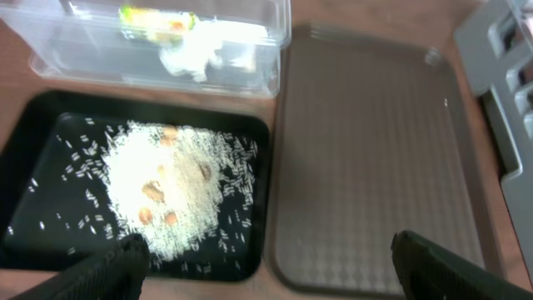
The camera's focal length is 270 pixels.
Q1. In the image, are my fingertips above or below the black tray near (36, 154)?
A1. below

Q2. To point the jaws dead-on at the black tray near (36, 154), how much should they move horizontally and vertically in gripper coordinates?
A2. left 26.4 centimetres / down 6.6 centimetres

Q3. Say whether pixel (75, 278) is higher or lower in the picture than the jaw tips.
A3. lower

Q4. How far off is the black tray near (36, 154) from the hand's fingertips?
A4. about 33.8 centimetres

